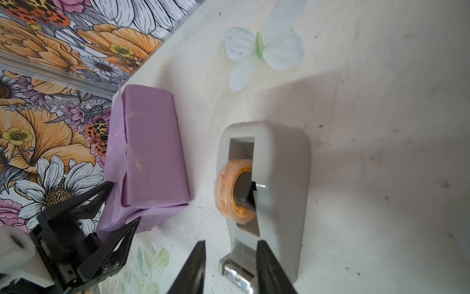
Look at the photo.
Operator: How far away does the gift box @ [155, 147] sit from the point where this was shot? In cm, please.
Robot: 23 cm
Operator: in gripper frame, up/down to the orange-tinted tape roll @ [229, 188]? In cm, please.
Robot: 2 cm up
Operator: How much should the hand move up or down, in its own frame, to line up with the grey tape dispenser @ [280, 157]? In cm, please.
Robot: 4 cm up
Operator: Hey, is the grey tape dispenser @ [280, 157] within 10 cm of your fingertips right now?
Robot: Yes
